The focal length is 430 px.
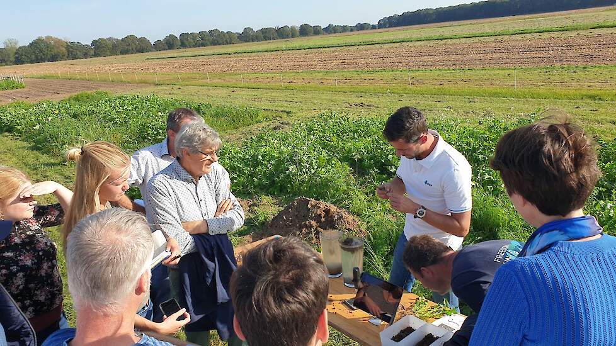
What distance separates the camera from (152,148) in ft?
14.0

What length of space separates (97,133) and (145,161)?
8922mm

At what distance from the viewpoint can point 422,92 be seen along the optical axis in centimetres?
1862

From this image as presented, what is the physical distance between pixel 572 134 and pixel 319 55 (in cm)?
4681

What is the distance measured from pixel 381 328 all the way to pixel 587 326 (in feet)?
4.30

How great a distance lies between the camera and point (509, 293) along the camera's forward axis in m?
1.40

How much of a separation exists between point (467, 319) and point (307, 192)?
5.29 meters

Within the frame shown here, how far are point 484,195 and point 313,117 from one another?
334 inches

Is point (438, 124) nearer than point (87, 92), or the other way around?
point (438, 124)

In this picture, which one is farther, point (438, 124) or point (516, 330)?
point (438, 124)

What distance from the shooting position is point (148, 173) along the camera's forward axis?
13.5 ft

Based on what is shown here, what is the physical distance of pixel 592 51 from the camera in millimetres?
25703

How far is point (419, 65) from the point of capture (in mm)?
29469

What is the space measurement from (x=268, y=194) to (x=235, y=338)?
472 centimetres

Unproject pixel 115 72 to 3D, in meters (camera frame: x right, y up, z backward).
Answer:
(-21.08, 11.01, -47.19)

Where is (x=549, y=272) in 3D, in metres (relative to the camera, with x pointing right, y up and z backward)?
(0.75, -0.31, -1.34)

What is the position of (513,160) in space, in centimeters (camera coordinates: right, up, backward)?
(76, 5, -160)

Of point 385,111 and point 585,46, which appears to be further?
point 585,46

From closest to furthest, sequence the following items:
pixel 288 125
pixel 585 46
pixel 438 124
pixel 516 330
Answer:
pixel 516 330 < pixel 438 124 < pixel 288 125 < pixel 585 46

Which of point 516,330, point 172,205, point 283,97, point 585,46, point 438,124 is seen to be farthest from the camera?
point 585,46

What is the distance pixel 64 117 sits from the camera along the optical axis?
14359 millimetres

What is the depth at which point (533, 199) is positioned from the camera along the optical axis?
1547 millimetres

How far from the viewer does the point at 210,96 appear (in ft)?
72.8
